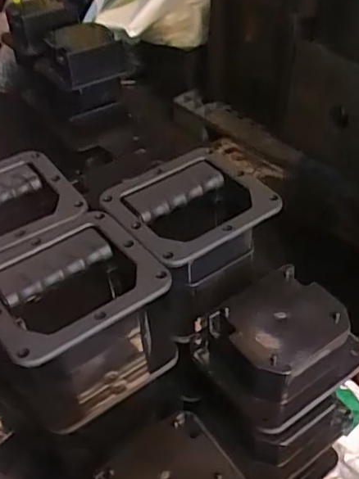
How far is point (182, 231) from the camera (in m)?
0.541
